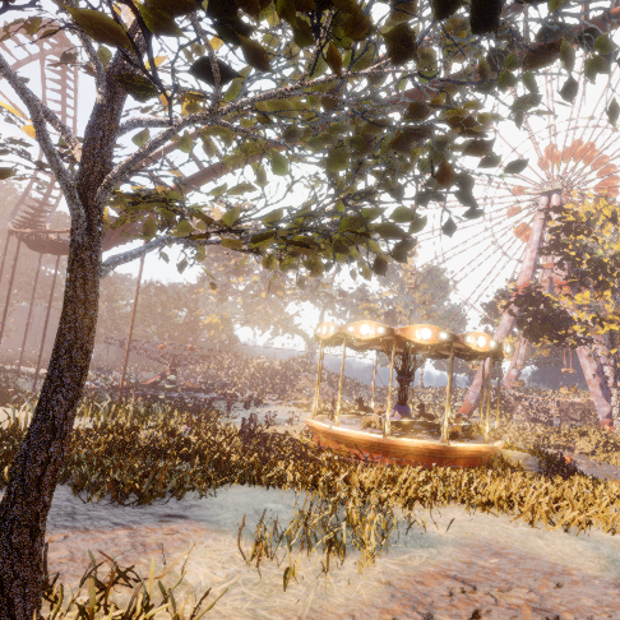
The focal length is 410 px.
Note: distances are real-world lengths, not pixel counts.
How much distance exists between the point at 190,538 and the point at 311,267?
125 inches

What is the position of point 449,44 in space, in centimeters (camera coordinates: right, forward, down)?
(118, 345, -220)

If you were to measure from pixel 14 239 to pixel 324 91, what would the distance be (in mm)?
95715

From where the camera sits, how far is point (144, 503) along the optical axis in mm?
5205

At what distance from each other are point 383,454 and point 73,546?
10.7m

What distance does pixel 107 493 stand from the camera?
17.7 ft

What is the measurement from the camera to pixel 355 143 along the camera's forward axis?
8.89 ft

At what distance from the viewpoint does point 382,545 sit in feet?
14.9

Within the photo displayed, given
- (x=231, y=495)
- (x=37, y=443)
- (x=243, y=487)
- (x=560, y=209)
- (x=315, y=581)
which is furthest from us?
(x=560, y=209)

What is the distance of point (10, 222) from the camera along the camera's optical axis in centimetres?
2913

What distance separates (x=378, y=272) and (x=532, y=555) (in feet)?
13.3

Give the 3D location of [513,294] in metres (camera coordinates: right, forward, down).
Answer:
(23.84, 46.26, -1.74)

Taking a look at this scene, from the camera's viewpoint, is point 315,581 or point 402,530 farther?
point 402,530

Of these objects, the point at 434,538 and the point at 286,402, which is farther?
the point at 286,402

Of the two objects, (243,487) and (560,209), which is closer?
(243,487)

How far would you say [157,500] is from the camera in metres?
5.44

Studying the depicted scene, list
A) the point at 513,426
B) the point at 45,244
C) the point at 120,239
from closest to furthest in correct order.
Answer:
the point at 120,239
the point at 45,244
the point at 513,426

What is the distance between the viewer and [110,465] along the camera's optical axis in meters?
6.69

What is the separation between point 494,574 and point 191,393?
28259 mm

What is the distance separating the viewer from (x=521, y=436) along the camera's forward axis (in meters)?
32.4

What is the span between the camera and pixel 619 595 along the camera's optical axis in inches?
150

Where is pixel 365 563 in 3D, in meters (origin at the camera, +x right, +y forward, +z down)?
(0.58, 4.01, 2.59)

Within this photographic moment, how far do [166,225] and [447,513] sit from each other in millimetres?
5594
